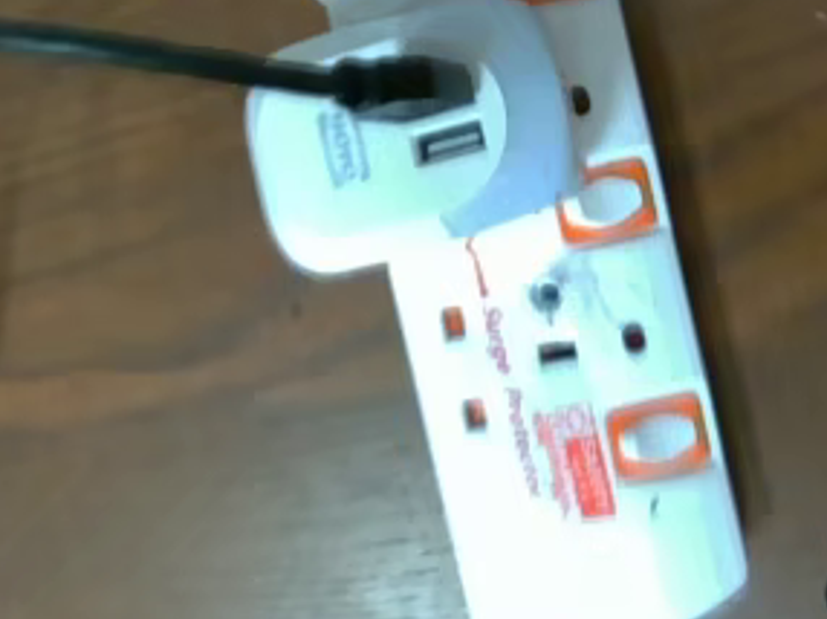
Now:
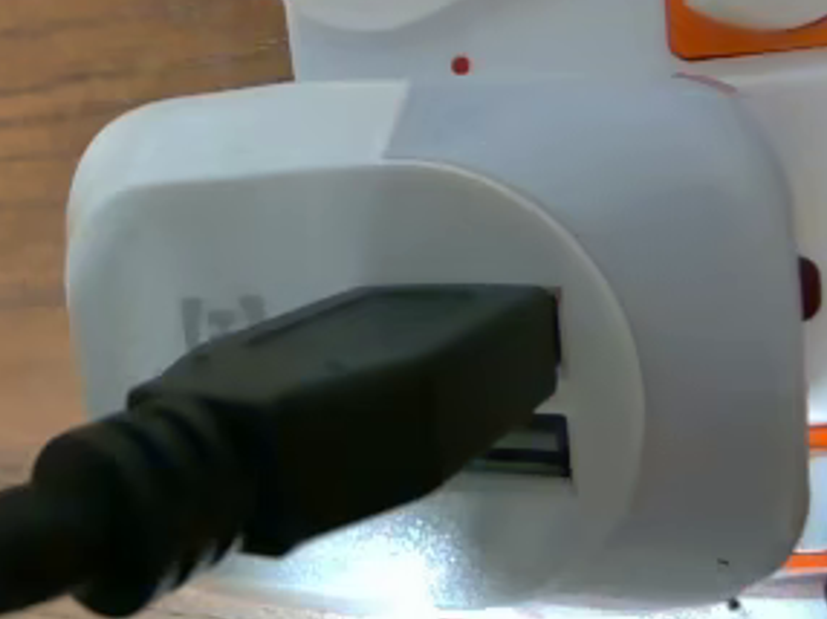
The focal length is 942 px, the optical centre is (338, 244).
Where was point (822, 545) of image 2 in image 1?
[614, 220]
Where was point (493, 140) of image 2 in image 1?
[438, 25]
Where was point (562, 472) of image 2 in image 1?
[482, 147]
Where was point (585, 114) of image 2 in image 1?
[471, 12]
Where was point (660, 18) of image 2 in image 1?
out of view
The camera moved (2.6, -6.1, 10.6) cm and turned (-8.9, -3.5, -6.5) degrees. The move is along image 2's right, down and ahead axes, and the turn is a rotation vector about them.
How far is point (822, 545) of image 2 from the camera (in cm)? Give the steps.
Match in image 1: (614, 220)
Lens distortion: small
With the camera's turn undone = (614, 220) rotated by (8.9, 3.5, 6.5) degrees = (691, 106)
Disparity in y = 106 - 545 = -439 px
Pixels from centre = 106 - 244 = -138 px
Depth = (focal length * move down - pixels from centre * move ahead) / disparity = (942 * (-6.1) - (-138) * 10.6) / (-439) = (-5746.2 - (-1462.8)) / (-439) = -4283.4 / (-439) = 9.8 cm
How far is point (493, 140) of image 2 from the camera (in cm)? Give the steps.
Match in image 1: (438, 25)
Lens distortion: small
With the camera's turn undone = (438, 25) rotated by (8.9, 3.5, 6.5) degrees = (537, -122)
Disparity in y = -122 - 140 = -262 px
Pixels from centre = -122 - 244 = -366 px
Depth = (focal length * move down - pixels from centre * move ahead) / disparity = (942 * (-6.1) - (-366) * 10.6) / (-262) = (-5746.2 - (-3879.6)) / (-262) = -1866.6 / (-262) = 7.1 cm
